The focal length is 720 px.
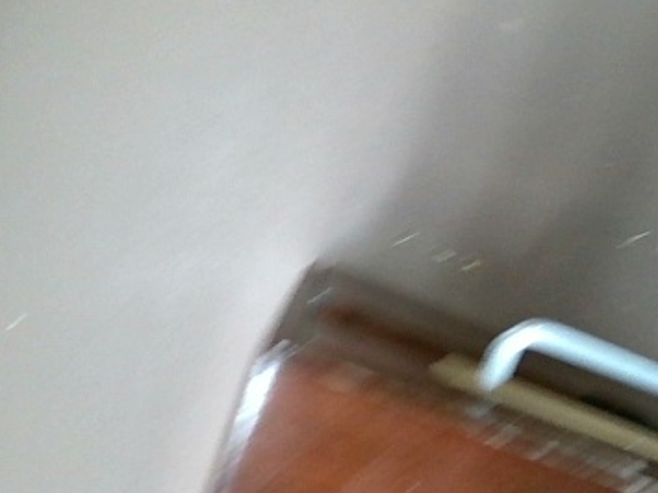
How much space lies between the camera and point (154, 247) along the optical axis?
45.9 cm

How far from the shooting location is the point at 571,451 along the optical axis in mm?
251

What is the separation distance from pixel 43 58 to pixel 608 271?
367 mm

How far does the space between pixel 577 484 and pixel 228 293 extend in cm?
26.7

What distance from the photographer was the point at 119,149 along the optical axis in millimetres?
453

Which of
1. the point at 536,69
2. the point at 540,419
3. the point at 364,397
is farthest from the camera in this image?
the point at 536,69

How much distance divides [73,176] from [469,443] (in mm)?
313

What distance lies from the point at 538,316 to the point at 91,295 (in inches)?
11.20

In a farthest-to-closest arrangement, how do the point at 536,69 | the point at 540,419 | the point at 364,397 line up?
1. the point at 536,69
2. the point at 540,419
3. the point at 364,397

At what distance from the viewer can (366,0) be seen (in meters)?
0.437

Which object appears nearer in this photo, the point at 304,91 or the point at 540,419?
the point at 540,419

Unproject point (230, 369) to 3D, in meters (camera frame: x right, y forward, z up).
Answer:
(-0.063, 0.465, -0.080)

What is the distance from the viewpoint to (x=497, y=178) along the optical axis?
44.3cm

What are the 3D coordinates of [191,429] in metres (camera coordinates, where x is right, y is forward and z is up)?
(-0.090, 0.471, -0.121)

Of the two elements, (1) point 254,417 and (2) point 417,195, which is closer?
(1) point 254,417

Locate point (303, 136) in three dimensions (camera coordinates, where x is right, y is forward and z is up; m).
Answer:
(-0.015, 0.447, 0.065)

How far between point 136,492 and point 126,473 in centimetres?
1.4

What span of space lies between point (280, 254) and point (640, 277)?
0.750 feet

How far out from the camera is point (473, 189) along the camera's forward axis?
1.458 feet

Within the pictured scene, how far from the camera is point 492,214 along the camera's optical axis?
17.55 inches

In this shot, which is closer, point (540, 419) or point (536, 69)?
point (540, 419)

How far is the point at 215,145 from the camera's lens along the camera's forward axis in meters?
0.450

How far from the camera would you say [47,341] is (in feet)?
1.538
